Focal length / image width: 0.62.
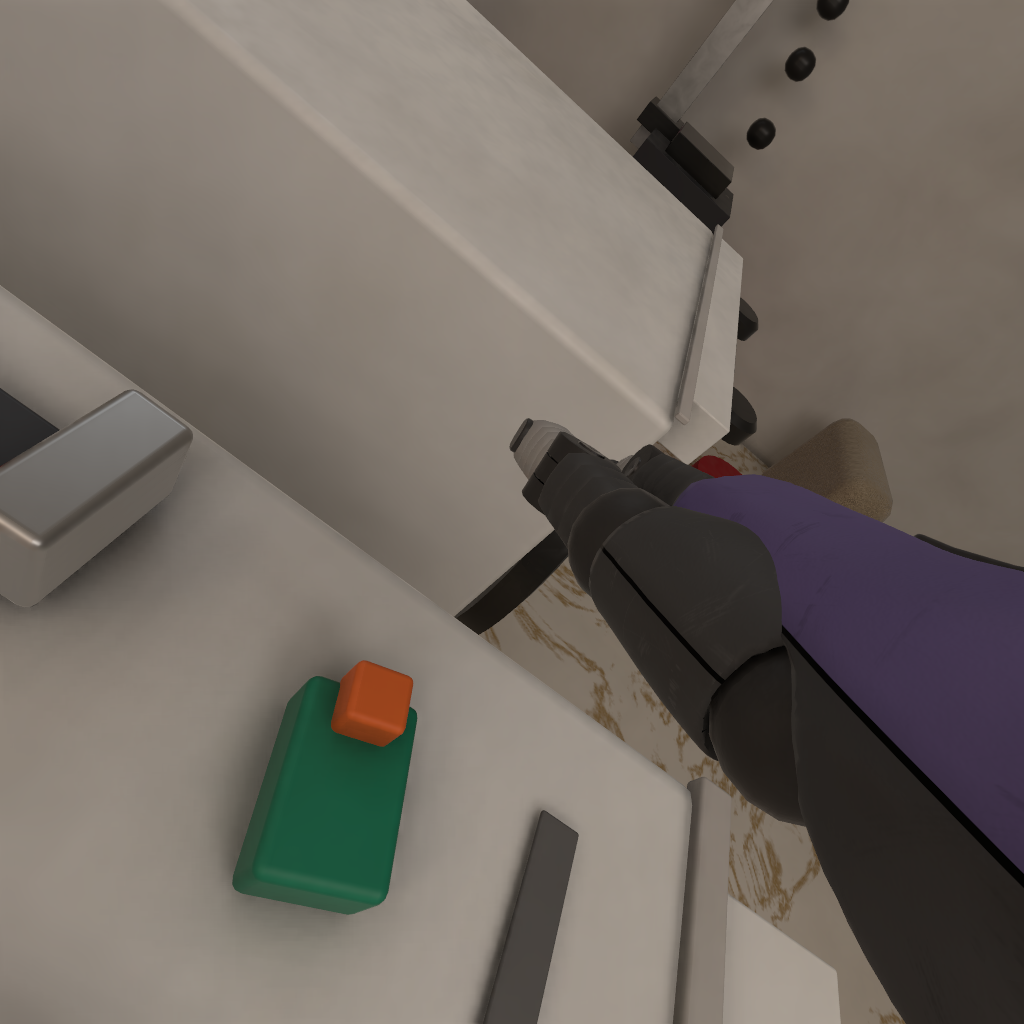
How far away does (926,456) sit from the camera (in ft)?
8.488

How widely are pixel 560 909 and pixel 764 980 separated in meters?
0.096

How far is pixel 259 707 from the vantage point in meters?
0.174

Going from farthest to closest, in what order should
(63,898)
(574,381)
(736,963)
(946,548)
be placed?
(574,381) > (736,963) > (63,898) > (946,548)

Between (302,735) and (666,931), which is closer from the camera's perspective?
(302,735)

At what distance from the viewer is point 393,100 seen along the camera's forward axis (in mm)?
597

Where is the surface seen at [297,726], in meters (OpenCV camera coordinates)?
(-0.052, 0.052, 0.159)

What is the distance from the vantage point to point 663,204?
94.7 cm

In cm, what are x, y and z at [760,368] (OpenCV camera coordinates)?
(98.0, -56.6, 257.4)

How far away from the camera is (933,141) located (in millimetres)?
2007

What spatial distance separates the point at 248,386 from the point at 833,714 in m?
0.699

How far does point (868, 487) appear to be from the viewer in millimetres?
2034

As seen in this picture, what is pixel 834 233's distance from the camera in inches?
87.73

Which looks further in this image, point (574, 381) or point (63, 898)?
point (574, 381)

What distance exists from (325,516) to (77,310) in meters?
0.330

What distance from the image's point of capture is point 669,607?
91mm

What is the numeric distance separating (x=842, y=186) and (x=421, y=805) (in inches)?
99.55

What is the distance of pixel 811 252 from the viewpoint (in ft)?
7.489

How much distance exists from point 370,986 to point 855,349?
272.2 cm

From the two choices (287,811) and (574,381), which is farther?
(574,381)

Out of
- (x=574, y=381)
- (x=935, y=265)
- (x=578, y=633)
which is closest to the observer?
(x=574, y=381)

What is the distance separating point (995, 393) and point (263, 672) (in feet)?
9.511

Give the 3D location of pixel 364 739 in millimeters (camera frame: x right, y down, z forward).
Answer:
(-37, 57, 164)
